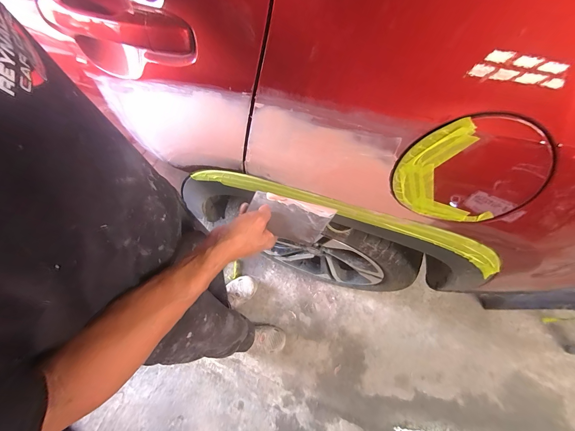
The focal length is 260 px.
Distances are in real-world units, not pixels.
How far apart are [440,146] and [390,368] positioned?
1131 millimetres

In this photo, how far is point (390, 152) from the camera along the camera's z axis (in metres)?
0.355

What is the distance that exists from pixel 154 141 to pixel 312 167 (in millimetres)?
320

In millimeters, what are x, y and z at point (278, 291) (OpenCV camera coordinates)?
(-45, 367, 1275)

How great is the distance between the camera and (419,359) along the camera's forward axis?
114.9cm

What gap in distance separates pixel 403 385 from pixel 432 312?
348 millimetres

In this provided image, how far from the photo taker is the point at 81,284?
0.247 m

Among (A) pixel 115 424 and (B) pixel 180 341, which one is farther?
(A) pixel 115 424

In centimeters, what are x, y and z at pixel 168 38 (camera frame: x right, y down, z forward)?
(-15.8, -23.5, 35.1)

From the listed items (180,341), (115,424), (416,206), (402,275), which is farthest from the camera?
(115,424)

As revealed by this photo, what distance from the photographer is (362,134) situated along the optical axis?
13.76 inches

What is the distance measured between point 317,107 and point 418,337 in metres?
1.218

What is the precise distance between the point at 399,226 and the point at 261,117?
0.996 feet

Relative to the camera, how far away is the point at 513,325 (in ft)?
3.925

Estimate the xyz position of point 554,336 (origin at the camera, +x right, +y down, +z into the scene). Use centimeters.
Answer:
(122.1, 55.3, 121.3)

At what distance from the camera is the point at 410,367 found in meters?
1.140

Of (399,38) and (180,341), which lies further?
(180,341)

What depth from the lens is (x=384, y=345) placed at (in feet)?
3.848

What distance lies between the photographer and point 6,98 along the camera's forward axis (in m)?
0.186

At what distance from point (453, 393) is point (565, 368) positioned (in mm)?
535

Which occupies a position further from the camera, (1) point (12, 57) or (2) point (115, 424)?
(2) point (115, 424)

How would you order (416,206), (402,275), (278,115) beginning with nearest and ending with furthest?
(278,115), (416,206), (402,275)

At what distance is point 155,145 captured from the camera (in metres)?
0.524
